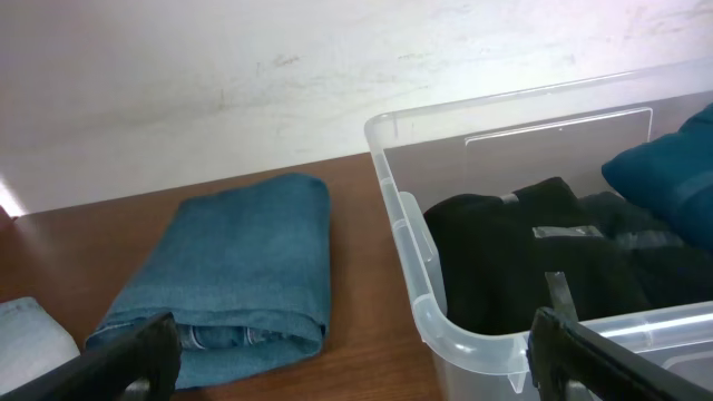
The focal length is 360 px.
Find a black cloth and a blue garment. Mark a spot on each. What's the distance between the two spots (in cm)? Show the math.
Black cloth: pixel (496, 261), depth ≈ 24.8 cm
Blue garment: pixel (234, 273), depth ≈ 31.7 cm
Gap in the image plane ≈ 20.4 cm
Depth gap = 31.7 - 24.8 = 6.9 cm
Straight-line distance = sqrt(gap in the image plane^2 + depth gap^2) = sqrt(20.4^2 + 6.9^2) = 21.5 cm
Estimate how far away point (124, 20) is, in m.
0.510
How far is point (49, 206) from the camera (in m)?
0.637
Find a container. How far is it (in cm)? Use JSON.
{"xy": [484, 145], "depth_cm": 36.9}
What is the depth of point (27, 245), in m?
0.537
